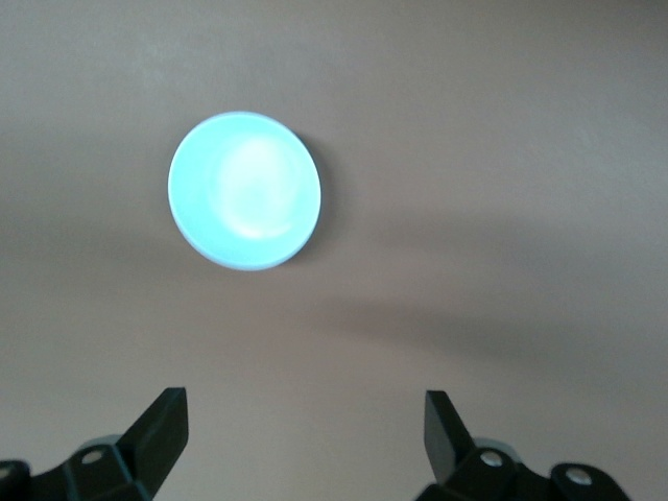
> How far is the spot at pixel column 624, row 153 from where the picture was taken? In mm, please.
334 millimetres
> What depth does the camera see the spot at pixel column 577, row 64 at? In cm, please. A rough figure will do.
32 centimetres
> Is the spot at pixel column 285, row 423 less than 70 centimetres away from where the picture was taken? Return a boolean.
true
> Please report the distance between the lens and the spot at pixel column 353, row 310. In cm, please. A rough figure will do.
38 centimetres
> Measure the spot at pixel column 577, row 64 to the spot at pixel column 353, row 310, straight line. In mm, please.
278 millimetres
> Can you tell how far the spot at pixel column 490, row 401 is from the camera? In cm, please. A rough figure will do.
40 centimetres
